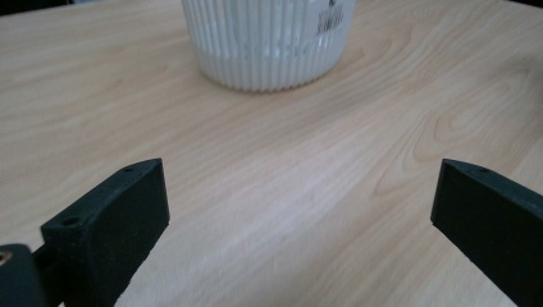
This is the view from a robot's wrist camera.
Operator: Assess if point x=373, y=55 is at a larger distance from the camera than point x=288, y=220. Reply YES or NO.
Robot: YES
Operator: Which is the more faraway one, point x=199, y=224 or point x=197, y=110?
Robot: Point x=197, y=110
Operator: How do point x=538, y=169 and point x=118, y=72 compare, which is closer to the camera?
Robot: Point x=538, y=169
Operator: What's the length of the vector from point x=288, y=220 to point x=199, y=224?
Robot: 4.9 centimeters
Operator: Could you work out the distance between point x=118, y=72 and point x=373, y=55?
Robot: 25.8 centimeters
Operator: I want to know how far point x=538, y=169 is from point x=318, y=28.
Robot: 18.0 centimeters
